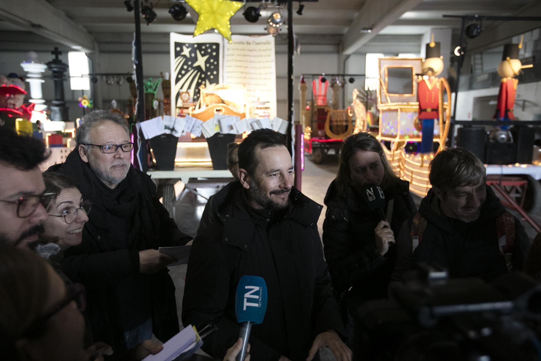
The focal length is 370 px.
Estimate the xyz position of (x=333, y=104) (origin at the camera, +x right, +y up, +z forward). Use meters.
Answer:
(2.49, 3.01, 14.68)

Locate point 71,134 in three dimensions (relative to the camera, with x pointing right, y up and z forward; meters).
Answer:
(-4.61, 1.06, 8.57)

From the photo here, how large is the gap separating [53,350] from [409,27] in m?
16.7

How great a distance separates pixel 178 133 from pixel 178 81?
1433 mm

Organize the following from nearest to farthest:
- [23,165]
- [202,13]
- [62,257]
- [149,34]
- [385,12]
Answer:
[23,165] → [62,257] → [202,13] → [385,12] → [149,34]

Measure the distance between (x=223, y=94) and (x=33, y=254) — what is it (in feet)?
16.3

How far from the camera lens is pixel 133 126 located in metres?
4.29

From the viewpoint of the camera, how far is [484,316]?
1.66 ft

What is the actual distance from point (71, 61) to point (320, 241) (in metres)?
20.0

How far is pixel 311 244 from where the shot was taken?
1483 millimetres

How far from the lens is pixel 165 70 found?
18.1 metres

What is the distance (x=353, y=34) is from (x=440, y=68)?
9.29 metres

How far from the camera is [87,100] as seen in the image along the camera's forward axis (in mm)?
15000

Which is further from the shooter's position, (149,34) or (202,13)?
(149,34)

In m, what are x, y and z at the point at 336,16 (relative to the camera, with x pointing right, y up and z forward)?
(2.55, 6.30, 14.23)

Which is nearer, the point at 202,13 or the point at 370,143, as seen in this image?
the point at 370,143

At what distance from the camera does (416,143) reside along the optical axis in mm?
7445

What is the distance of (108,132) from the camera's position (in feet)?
6.25

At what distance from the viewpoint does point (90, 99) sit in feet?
56.9

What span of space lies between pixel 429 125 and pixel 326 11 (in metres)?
8.57

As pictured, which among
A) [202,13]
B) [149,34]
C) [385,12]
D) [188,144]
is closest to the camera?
[202,13]

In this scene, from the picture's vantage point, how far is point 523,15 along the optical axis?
40.6ft

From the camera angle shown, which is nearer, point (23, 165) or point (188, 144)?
point (23, 165)
